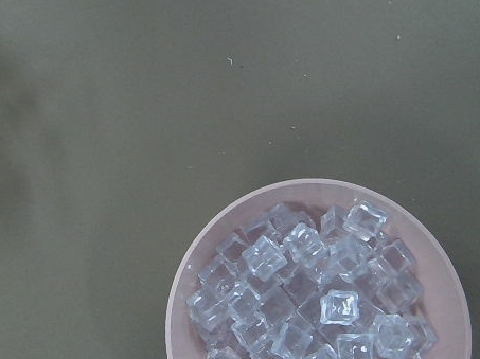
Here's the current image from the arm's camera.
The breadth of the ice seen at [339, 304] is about 2.6 centimetres.
